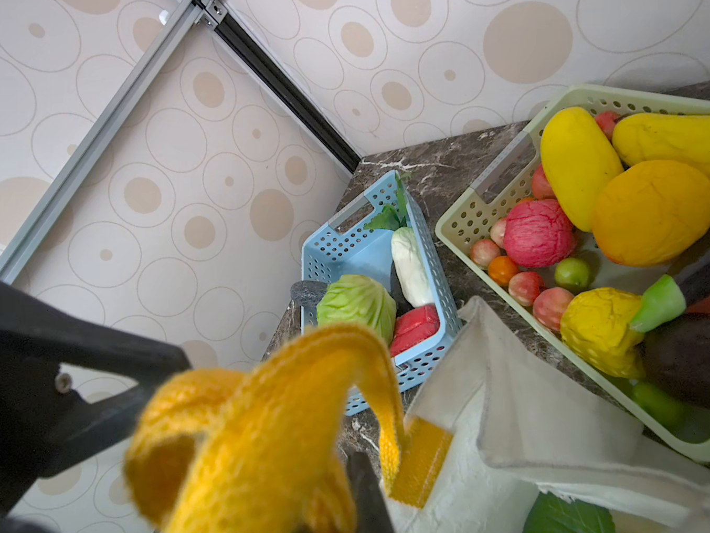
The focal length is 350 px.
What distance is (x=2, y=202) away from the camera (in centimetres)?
47.9

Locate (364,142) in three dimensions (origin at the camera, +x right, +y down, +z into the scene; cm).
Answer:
(1.9, -26.0, 79.7)

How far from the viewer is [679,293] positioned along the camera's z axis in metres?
0.25

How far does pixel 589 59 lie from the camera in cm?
44.8

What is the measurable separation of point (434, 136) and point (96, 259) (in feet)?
2.06

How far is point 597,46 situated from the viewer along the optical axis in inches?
17.01

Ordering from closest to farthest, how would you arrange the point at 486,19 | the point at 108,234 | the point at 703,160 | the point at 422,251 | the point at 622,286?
the point at 703,160 → the point at 622,286 → the point at 422,251 → the point at 486,19 → the point at 108,234

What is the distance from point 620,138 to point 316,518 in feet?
1.28

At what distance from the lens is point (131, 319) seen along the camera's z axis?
0.60 metres

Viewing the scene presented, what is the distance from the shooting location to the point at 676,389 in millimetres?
245

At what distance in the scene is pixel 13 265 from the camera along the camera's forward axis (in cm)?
48.1

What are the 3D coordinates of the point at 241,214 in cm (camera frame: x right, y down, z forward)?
(-23.3, -9.9, 71.0)

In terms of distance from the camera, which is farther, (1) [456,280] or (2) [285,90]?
(2) [285,90]

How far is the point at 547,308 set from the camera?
342mm

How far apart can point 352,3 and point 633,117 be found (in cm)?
39.9

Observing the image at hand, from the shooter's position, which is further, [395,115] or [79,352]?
[395,115]

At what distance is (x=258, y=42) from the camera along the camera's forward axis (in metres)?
0.68

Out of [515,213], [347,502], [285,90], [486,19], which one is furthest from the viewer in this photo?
[285,90]

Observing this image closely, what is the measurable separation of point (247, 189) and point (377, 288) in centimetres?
42.8

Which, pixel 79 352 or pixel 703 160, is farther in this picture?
pixel 703 160

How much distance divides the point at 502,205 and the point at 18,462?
1.518ft

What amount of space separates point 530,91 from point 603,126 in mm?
183

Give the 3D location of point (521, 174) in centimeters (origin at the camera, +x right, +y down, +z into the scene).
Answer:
(19.5, -10.1, 43.0)
